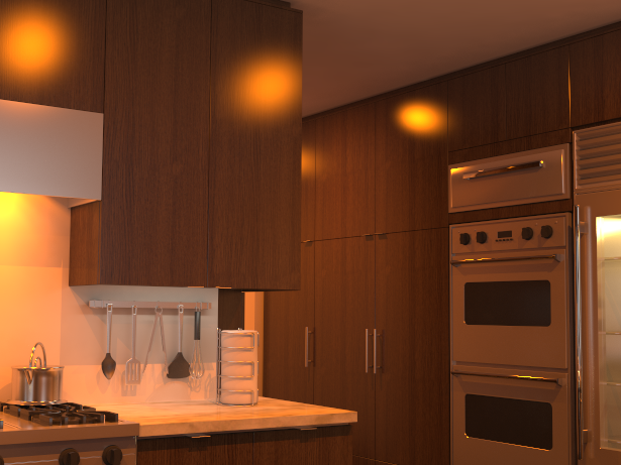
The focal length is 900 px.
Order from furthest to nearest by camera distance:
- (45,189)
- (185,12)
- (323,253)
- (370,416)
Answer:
(323,253) > (370,416) > (185,12) > (45,189)

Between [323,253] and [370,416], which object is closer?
[370,416]

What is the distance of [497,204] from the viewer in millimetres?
4537

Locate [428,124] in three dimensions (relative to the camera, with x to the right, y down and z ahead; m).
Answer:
(0.65, -0.59, 4.98)

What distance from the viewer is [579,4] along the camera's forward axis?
387cm

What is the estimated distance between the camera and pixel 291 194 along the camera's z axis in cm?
369

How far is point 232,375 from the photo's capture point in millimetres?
3462

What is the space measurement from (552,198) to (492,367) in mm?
898

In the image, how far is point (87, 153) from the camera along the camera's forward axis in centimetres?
317

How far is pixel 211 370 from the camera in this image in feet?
12.3

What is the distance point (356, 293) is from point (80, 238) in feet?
7.80

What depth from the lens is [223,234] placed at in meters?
3.49

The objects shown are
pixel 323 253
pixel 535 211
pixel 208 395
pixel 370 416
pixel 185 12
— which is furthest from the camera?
pixel 323 253

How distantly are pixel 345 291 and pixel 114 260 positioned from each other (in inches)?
97.1

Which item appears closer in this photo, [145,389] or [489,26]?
[145,389]

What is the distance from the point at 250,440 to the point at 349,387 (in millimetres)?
2347

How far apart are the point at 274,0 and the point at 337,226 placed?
2.08 metres

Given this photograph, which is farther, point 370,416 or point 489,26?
point 370,416

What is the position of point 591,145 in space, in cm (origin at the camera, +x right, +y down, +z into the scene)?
(126, -39, 413)

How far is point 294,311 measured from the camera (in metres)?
5.91

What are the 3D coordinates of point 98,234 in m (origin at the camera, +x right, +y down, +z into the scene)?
(-0.77, 0.01, 3.20)

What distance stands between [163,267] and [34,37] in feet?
3.09

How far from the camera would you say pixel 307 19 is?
13.2 feet
